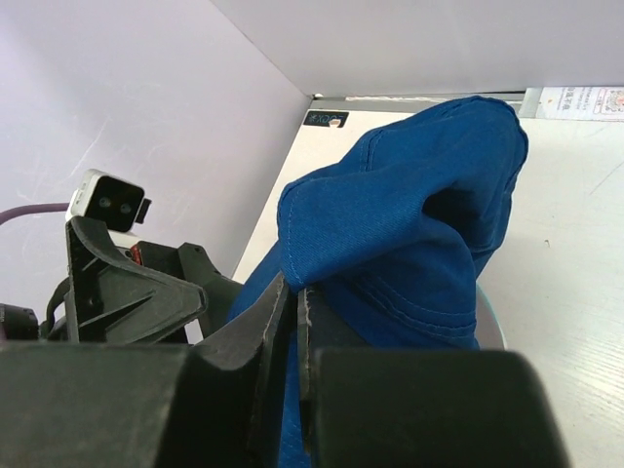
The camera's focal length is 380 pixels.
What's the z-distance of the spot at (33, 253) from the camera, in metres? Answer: The depth is 0.558 metres.
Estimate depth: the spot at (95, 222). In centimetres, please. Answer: 27.2 centimetres.
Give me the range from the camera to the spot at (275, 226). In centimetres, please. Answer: 75.7 centimetres.
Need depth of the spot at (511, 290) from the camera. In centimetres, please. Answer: 47.1 centimetres or so.
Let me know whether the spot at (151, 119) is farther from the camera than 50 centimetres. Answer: yes
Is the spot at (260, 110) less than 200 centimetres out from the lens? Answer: yes
